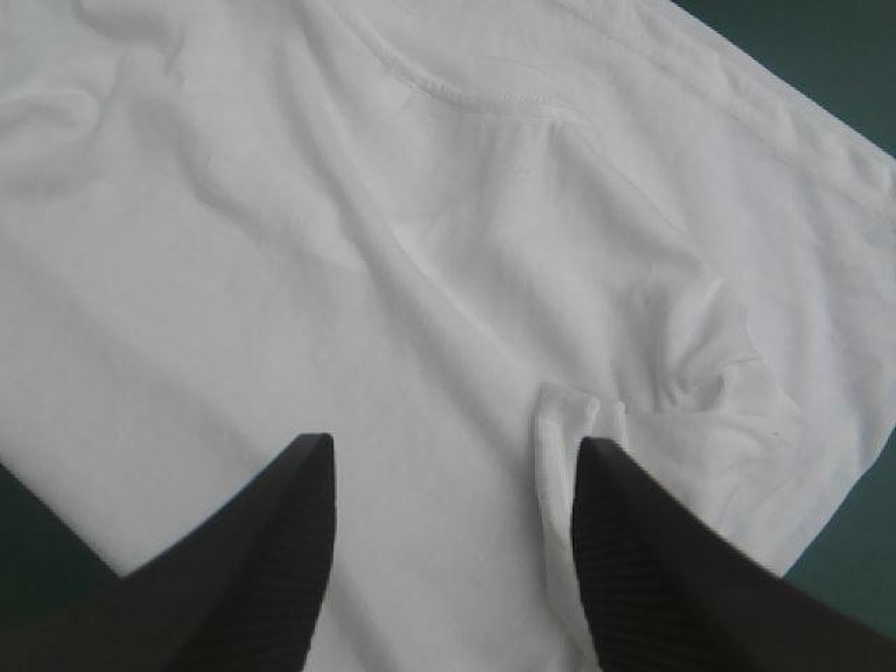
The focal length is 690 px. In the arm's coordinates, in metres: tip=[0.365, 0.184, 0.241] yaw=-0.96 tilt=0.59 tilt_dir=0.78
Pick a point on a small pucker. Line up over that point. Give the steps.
Small pucker: at (672, 380)
Where the gripper would land: (490, 469)
Error right in the picture ≈ 0.068 m
Error up in the picture ≈ 0.035 m
Picture right, in the arm's axes = (cos(yaw), sin(yaw)) = (cos(-0.96), sin(-0.96)) = (0.574, -0.819)
Picture up, in the arm's axes = (-sin(yaw), cos(yaw)) = (0.819, 0.574)
Move = error right · picture right + error up · picture up = 0.068 · (0.574, -0.819) + 0.035 · (0.819, 0.574) = (0.068, -0.036) m
New position = tip + move = (0.365, 0.184) + (0.068, -0.036) = (0.433, 0.148) m
Length of the move = √(0.068² + (-0.036)²) = 0.077 m
Lined up already (within 0.02 m)? 0.077 ≥ 0.02, so no
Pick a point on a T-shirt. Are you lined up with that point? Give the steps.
T-shirt: at (352, 210)
Where the gripper would land: (490, 469)
Error right in the picture ≈ -0.063 m
Error up in the picture ≈ 0.111 m
Picture right, in the arm's axes = (cos(yaw), sin(yaw)) = (cos(-0.96), sin(-0.96)) = (0.574, -0.819)
Picture up, in the arm's axes = (-sin(yaw), cos(yaw)) = (0.819, 0.574)
Move = error right · picture right + error up · picture up = -0.063 · (0.574, -0.819) + 0.111 · (0.819, 0.574) = (0.055, 0.115) m
New position = tip + move = (0.365, 0.184) + (0.055, 0.115) = (0.420, 0.299) m
Length of the move = √(0.055² + 0.115²) = 0.127 m
Lined up (within 0.02 m)? 0.127 ≥ 0.02, so no
